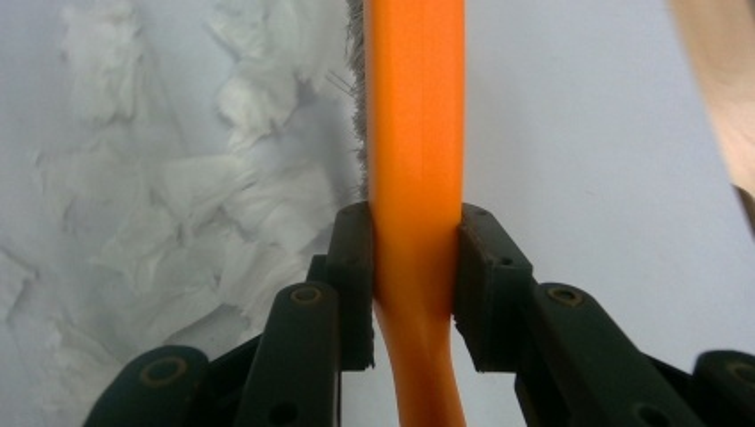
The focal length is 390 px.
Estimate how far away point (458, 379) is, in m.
0.197
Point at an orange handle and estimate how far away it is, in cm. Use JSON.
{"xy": [412, 27], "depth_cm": 8.4}
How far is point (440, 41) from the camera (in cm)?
8.5
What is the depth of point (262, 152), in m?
0.190
